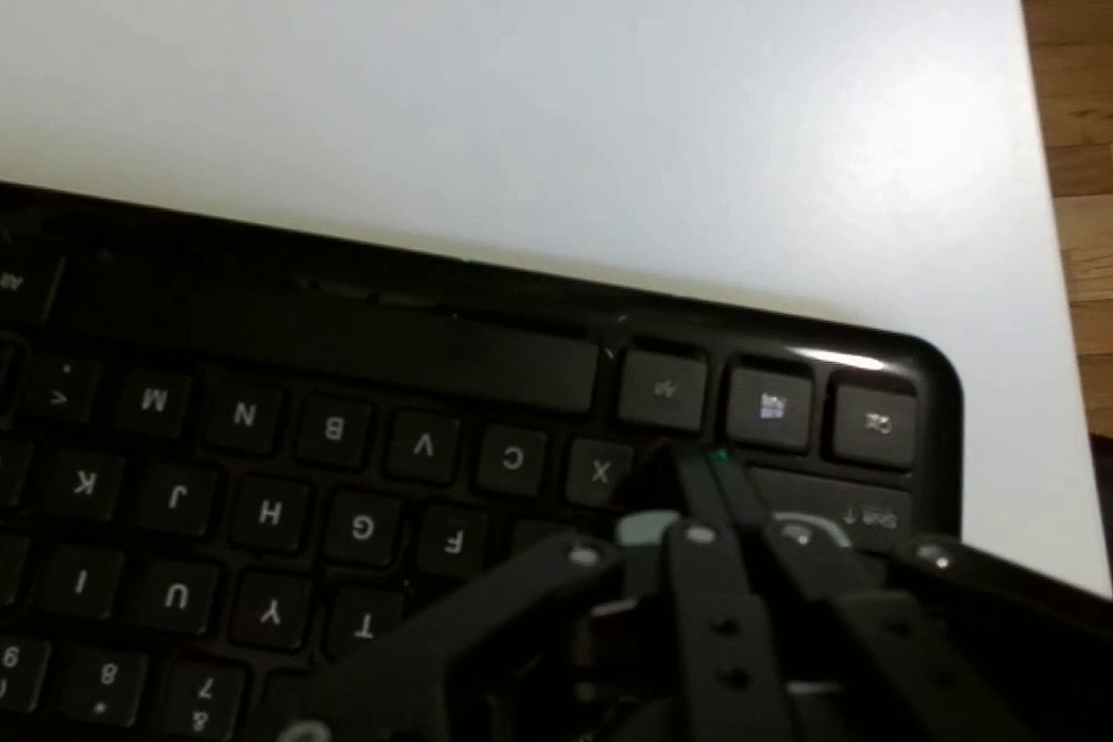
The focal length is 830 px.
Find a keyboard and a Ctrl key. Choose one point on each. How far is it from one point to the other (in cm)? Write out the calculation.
Keyboard: at (336, 341), depth: about 17.9 cm
Ctrl key: at (874, 422), depth: about 18.2 cm
Difference across the image: about 11.8 cm
Depth difference = 18.2 - 17.9 = 0.3 cm
Straight-line distance = sqrt(difference across the image^2 + depth difference^2) = sqrt(11.8^2 + 0.3^2) = 11.8 cm
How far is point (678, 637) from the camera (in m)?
0.095
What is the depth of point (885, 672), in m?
0.090
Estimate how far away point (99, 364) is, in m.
0.175
